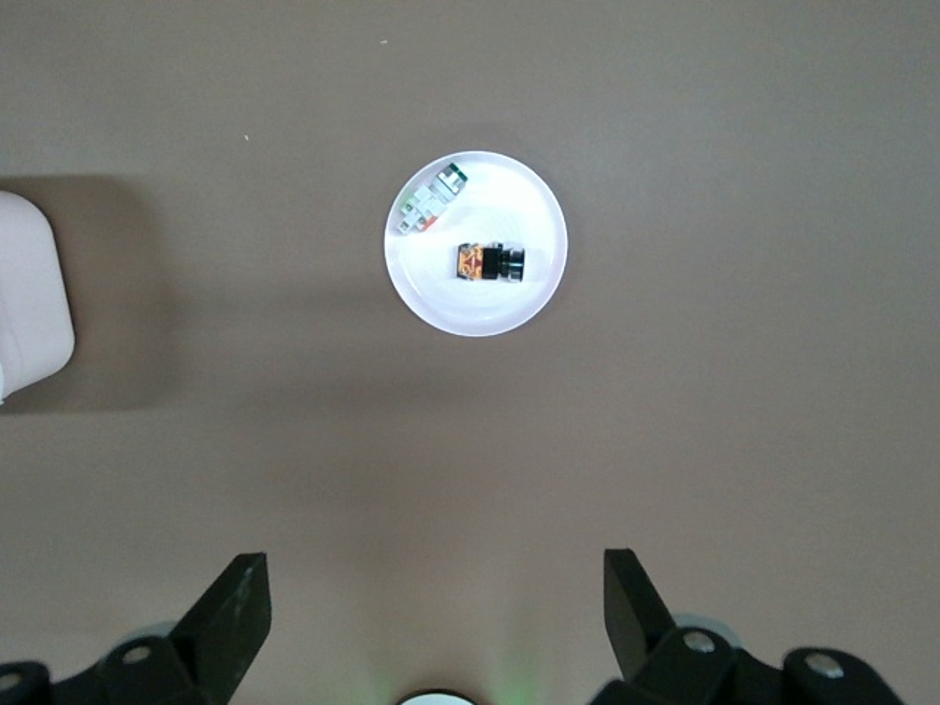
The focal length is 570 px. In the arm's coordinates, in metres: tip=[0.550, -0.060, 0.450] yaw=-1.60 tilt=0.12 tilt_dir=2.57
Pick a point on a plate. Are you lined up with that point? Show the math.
Plate: at (485, 316)
Going straight down, the gripper lands at: (485, 318)
Gap right in the image: about 0.001 m
Gap up in the image: about 0.002 m
Image right, in the arm's axes = (cos(yaw), sin(yaw)) = (cos(-1.60), sin(-1.60)) = (-0.029, -1.000)
Image up, in the arm's axes = (-sin(yaw), cos(yaw)) = (1.000, -0.029)
Move = gap right * image right + gap up * image up = 0.001 * (-0.029, -1.000) + 0.002 * (1.000, -0.029) = (0.002, -0.001) m
Target = tip + move = (0.550, -0.060) + (0.002, -0.001) = (0.552, -0.061) m
Length of the move = sqrt(0.002^2 + (-0.001)^2) = 0.002 m
Lined up (within 0.02 m)? 0.002 < 0.02, so yes
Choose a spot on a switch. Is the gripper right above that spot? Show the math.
Switch: at (488, 262)
Going straight down, the gripper lands at: (485, 318)
Gap right in the image: about 0.005 m
Gap up in the image: about 0.060 m
Image right, in the arm's axes = (cos(yaw), sin(yaw)) = (cos(-1.60), sin(-1.60)) = (-0.029, -1.000)
Image up, in the arm's axes = (-sin(yaw), cos(yaw)) = (1.000, -0.029)
Move = gap right * image right + gap up * image up = 0.005 * (-0.029, -1.000) + 0.060 * (1.000, -0.029) = (0.060, -0.007) m
Target = tip + move = (0.550, -0.060) + (0.060, -0.007) = (0.610, -0.067) m
Length of the move = sqrt(0.060^2 + (-0.007)^2) = 0.060 m
Lined up (within 0.02 m)? 0.060 >= 0.02, so no
